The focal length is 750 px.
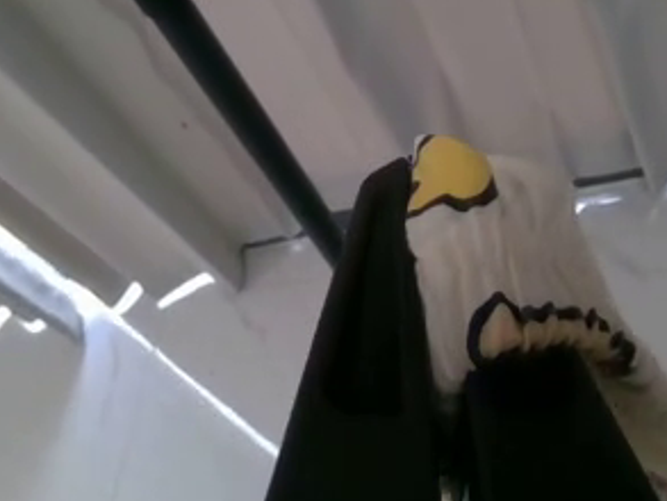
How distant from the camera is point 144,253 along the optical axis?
1.639 m

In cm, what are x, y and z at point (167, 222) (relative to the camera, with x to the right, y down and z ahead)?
(-33.8, -5.9, 151.9)

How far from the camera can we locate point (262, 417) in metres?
1.458

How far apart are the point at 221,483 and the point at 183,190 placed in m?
0.591

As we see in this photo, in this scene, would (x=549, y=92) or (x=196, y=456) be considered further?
(x=196, y=456)

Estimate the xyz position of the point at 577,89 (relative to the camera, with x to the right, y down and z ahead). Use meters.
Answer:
(0.437, -0.287, 1.289)

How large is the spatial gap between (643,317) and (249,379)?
76.4 cm

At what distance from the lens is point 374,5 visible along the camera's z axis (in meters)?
1.174

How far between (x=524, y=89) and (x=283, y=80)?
0.437 meters

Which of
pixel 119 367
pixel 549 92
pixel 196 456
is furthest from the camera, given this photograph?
pixel 119 367

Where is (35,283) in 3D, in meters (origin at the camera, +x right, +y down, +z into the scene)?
(-0.685, 0.074, 1.721)

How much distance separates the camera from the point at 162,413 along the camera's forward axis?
1564 mm

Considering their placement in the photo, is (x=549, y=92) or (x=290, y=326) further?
(x=290, y=326)

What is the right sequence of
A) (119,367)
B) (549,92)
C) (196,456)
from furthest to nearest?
(119,367) > (196,456) > (549,92)

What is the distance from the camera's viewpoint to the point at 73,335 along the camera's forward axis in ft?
5.841

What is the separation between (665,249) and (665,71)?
318 mm

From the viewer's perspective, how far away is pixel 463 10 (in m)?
1.186

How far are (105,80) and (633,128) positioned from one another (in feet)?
3.116

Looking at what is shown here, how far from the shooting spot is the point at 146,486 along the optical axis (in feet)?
4.873

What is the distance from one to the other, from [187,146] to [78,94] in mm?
236

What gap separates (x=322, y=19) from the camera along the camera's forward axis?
1.154 meters

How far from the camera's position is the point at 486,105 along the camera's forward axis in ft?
4.452
